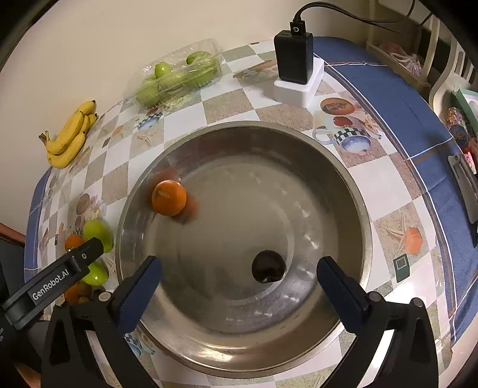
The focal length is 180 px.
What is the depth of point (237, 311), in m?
0.15
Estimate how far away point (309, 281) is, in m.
0.14
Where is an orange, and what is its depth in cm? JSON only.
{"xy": [169, 198], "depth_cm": 16.7}
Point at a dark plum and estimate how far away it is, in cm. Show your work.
Position in the image: (269, 266)
Endpoints: (251, 269), (285, 263)
Size in pixels = sqrt((285 - 251)^2 + (269 - 263)^2) = 35 px
Real size ≈ 2.7 cm
Distance = focal length * real size / size in pixels = 180 * 2.7 / 35 = 13.9 cm
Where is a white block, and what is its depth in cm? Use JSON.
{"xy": [292, 93], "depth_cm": 19.4}
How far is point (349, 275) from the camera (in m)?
0.12
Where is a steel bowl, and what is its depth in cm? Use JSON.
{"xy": [352, 191], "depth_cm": 12.6}
